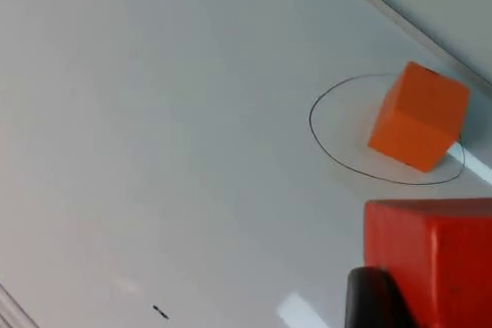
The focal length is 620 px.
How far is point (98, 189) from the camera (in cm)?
41.7
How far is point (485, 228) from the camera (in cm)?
8.7
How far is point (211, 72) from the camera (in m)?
0.488
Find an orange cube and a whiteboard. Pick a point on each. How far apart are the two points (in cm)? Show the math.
Orange cube: at (420, 120), depth ≈ 42.8 cm
Whiteboard: at (153, 41), depth ≈ 49.3 cm
Gap across the image ≈ 20.8 cm
Depth gap = 49.3 - 42.8 = 6.5 cm
Straight-line distance = √(gap across the image² + depth gap²) = √(20.8² + 6.5²) = 21.8 cm
